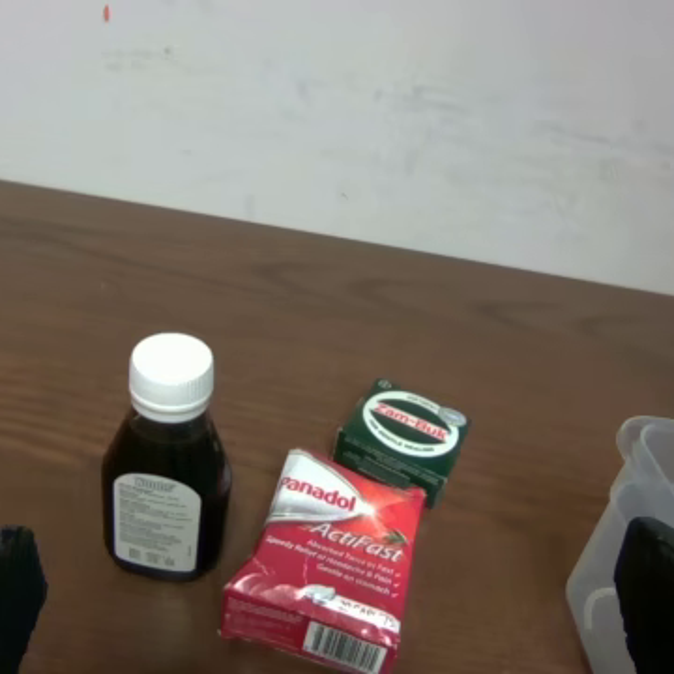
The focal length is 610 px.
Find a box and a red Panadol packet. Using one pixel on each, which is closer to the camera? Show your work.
Box: pixel (399, 439), depth ≈ 33.1 cm
Red Panadol packet: pixel (317, 590), depth ≈ 23.7 cm
Depths: 23.7 < 33.1
Closer to the camera: red Panadol packet
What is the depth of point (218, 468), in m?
0.246
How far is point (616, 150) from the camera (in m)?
0.556
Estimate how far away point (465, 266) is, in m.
0.607
